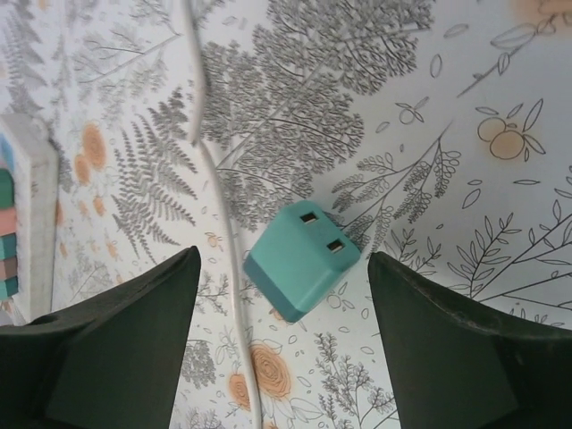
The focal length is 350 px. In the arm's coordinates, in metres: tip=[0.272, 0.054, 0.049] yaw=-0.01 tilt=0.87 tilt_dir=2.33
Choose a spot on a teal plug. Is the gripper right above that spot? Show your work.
Teal plug: at (302, 254)
Where the gripper would land: (297, 251)
Error right in the picture ≈ 0.003 m
Error up in the picture ≈ -0.001 m
Picture right, in the arm's axes = (cos(yaw), sin(yaw)) = (cos(-0.01), sin(-0.01)) = (1.000, -0.010)
Picture up, in the arm's axes = (-sin(yaw), cos(yaw)) = (0.010, 1.000)
Move = error right · picture right + error up · picture up = 0.003 · (1.000, -0.010) + (-0.001) · (0.010, 1.000) = (0.003, -0.001) m
New position = tip + move = (0.272, 0.054) + (0.003, -0.001) = (0.275, 0.053) m
Distance to move = √(0.003² + (-0.001)²) = 0.003 m
Lined up (within 0.02 m)? 0.003 < 0.02, so yes
